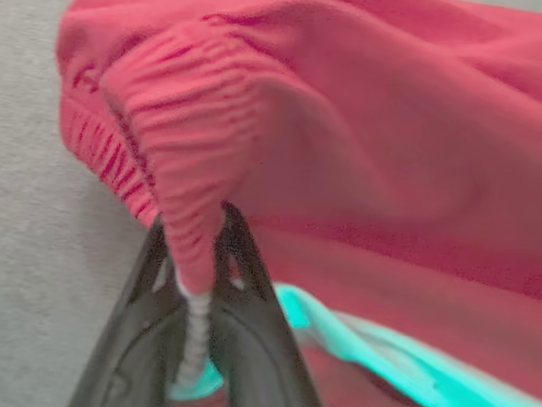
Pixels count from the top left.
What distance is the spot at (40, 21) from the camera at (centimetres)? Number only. 25.3
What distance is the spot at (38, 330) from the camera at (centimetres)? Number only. 14.5
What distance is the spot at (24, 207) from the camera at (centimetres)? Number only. 17.1
